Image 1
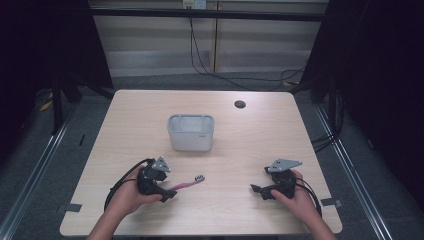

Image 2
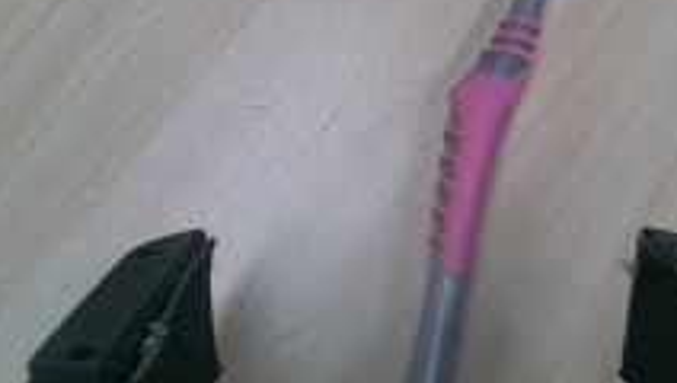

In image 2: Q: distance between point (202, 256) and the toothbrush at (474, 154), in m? 0.054m.
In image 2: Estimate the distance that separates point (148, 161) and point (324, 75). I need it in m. 0.037m.
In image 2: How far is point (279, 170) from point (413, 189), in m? 0.025m.
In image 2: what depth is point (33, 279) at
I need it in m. 0.123m.
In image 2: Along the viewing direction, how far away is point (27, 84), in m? 0.134m.
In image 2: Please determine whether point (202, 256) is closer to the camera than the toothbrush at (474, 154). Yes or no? Yes.
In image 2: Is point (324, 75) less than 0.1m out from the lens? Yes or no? No.
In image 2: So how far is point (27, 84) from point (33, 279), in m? 0.038m.
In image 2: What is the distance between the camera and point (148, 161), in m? 0.130m.
